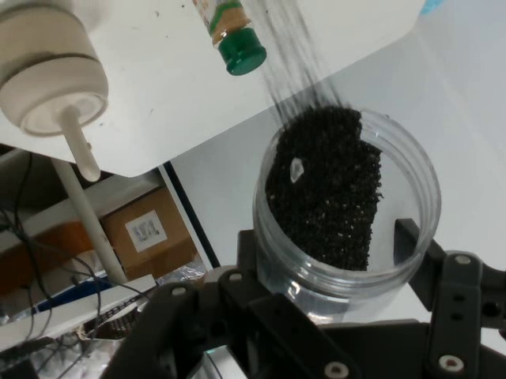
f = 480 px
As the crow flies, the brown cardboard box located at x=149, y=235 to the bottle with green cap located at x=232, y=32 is one hundred thirteen centimetres.
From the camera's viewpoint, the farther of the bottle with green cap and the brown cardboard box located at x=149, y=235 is the brown cardboard box.
